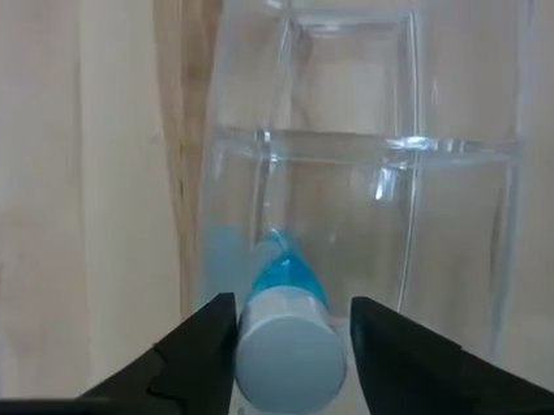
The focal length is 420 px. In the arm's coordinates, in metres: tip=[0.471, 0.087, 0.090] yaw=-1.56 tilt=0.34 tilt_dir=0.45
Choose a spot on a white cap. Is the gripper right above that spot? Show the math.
White cap: pixel (283, 332)
Where the gripper would land: (294, 313)
Gap right in the picture: about 0.000 m
Gap up in the picture: about 0.003 m
Picture right, in the arm's axes = (cos(yaw), sin(yaw)) = (cos(-1.56), sin(-1.56)) = (0.011, -1.000)
Picture up, in the arm's axes = (-sin(yaw), cos(yaw)) = (1.000, 0.011)
Move = gap right * picture right + gap up * picture up = 0.000 * (0.011, -1.000) + 0.003 * (1.000, 0.011) = (0.003, 0.000) m
Goal = tip + move = (0.471, 0.087) + (0.003, 0.000) = (0.474, 0.087) m
Distance to move = sqrt(0.003^2 + 0.000^2) = 0.003 m
Lined up (within 0.02 m)? 0.003 < 0.02, so yes
